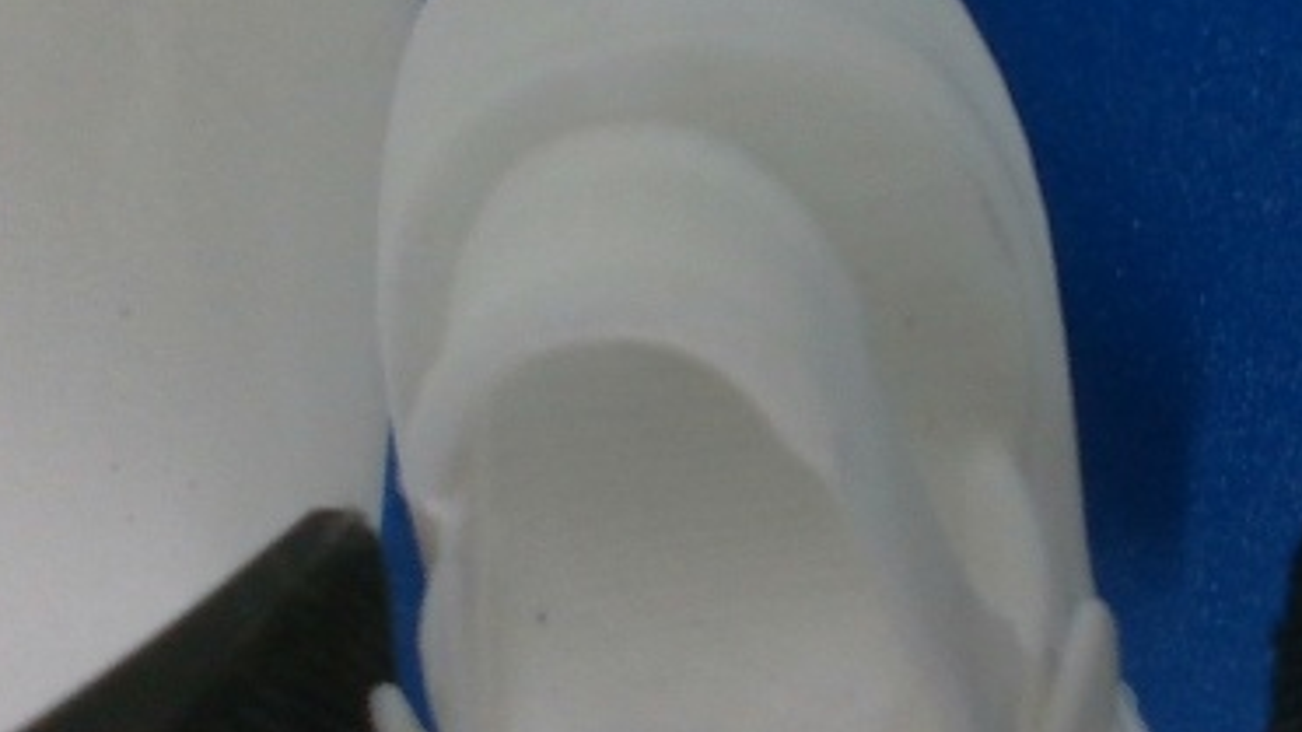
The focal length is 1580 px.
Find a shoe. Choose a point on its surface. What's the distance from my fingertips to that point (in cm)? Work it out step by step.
Where the fingertips would meet: at (830, 636), depth ≈ 11.9 cm
Shoe: at (768, 632), depth ≈ 12.4 cm
Forward = object depth - fingertip depth = 12.4 - 11.9 = 0.5 cm
Right of the fingertips ≈ -0.5 cm
Down from the fingertips ≈ 0.1 cm
Straight-line distance = √(forward² + right² + down²) = √(0.5² + (-0.5)² + 0.1²) = 0.7 cm
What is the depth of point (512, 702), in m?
0.125
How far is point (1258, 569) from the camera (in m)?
0.142
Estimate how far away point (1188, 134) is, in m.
0.130
